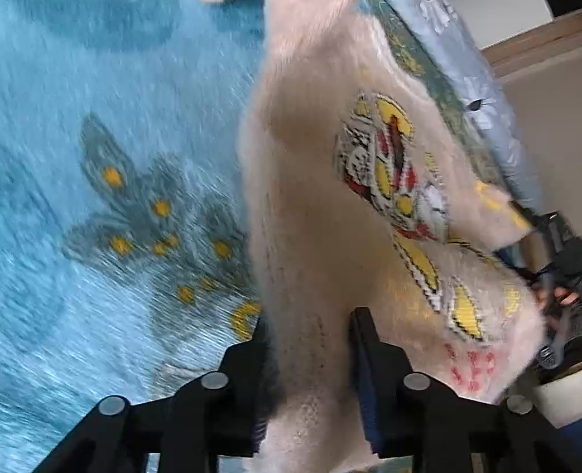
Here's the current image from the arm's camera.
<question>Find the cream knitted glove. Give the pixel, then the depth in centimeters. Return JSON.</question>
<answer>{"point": null, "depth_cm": null}</answer>
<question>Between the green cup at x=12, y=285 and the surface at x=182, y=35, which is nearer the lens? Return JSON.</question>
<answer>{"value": null}</answer>
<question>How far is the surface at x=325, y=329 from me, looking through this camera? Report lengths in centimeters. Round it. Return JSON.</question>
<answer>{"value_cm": 11}</answer>
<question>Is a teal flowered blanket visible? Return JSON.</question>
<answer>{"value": true}</answer>
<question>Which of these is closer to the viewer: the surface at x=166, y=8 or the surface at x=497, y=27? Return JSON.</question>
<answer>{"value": "surface at x=166, y=8"}</answer>
